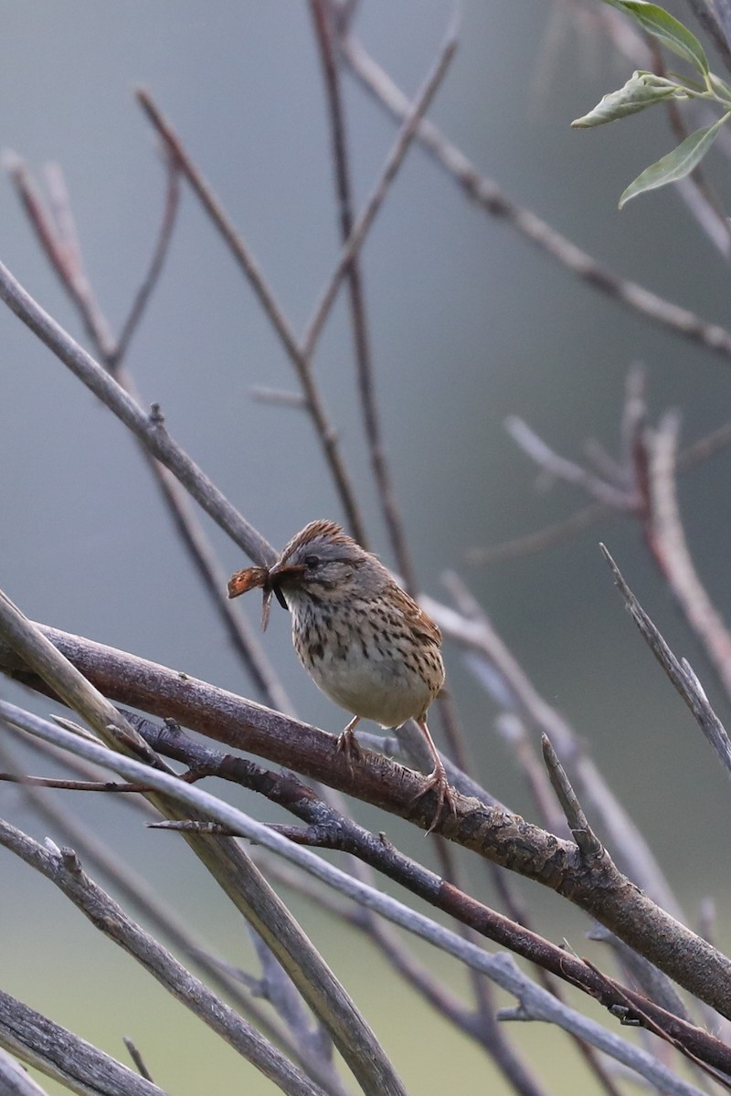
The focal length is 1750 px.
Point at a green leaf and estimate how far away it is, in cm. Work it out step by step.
Location: (630, 100)
Opposite edges: (571, 126), (671, 81)
Apparent size = sqrt((671 - 571)^2 + (126 - 81)^2) = 110 px
True size ≈ 4.0 cm
Distance = focal length * true size / apparent size = 1750 * 4.0 / 110 = 63.6 cm
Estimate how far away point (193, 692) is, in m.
0.693
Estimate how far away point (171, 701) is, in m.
0.694
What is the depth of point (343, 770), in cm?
70.2
